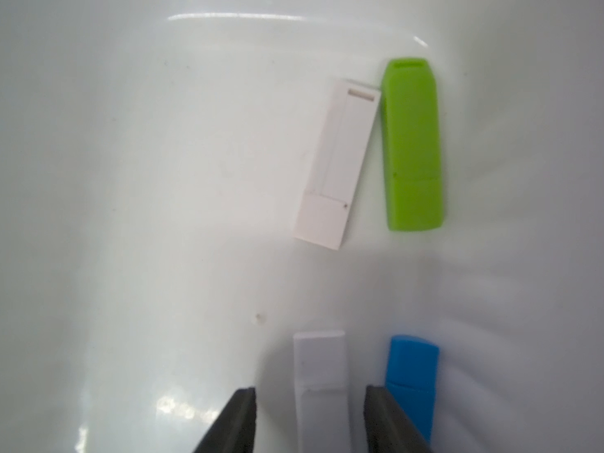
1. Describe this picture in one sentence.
Several small stick-shaped objects that look like USB flash drives lie in a smooth white container, with two dark gripper fingertips at the bottom edge.
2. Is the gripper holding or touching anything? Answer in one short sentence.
Its fingers are on either side of a whitish stick-shaped object, but it's not clear whether they are touching it.
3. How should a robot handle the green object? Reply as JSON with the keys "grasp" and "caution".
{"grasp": "Close the fingers gently on its two long sides, near the middle.", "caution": "Avoid bumping the object next to it or the container wall."}
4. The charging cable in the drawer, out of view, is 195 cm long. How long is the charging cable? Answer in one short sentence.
The charging cable is 195 cm long.
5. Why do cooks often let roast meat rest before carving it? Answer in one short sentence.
Resting helps the meat keep more of its juices when it is cut.
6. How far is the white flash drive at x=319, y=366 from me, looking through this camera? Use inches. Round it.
~4 inches
